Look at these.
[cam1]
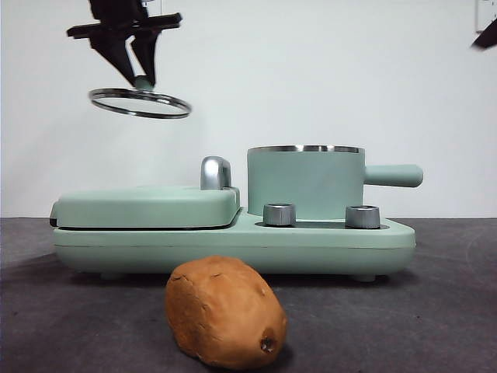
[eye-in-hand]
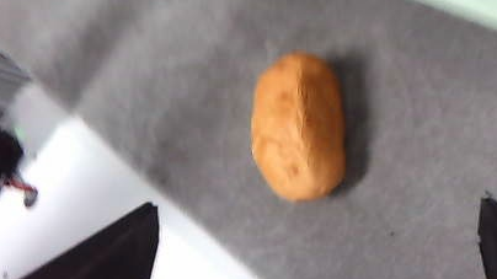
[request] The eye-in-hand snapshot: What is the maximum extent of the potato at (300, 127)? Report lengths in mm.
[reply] 92 millimeters.
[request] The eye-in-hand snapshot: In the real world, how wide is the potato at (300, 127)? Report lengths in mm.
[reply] 59 millimeters.
